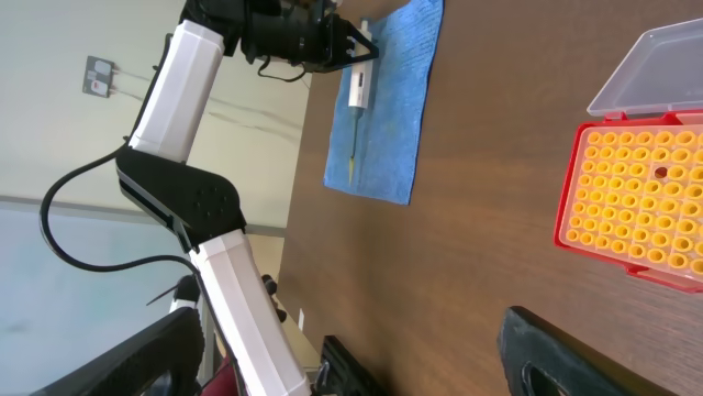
[INFO] sideways alignment to the tip box at (659, 174): Right by 0.17 m.
[INFO] depth reading for the tip box at (659, 174): 0.20 m.
